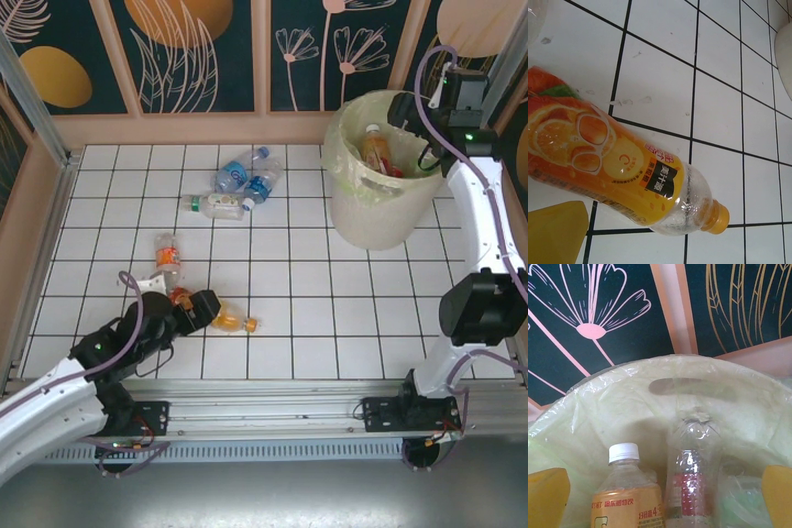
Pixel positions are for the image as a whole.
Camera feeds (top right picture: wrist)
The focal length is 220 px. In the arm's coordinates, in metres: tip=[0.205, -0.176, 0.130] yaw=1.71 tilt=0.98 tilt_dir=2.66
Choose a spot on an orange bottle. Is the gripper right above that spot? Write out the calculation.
Orange bottle: at (620, 170)
Going straight down, the gripper lands at: (622, 205)
Error right in the image ≈ -0.009 m
Error up in the image ≈ 0.022 m
Image right, in the arm's axes = (cos(yaw), sin(yaw)) = (cos(1.71), sin(1.71)) = (-0.139, 0.990)
Image up, in the arm's axes = (-sin(yaw), cos(yaw)) = (-0.990, -0.139)
Move = error right × image right + error up × image up = -0.009 × (-0.139, 0.990) + 0.022 × (-0.990, -0.139) = (-0.021, -0.012) m
Goal = tip + move = (0.205, -0.176) + (-0.021, -0.012) = (0.184, -0.188) m
Length of the move = √((-0.021)² + (-0.012)²) = 0.024 m
Lined up (within 0.02 m)? 0.024 ≥ 0.02, so no
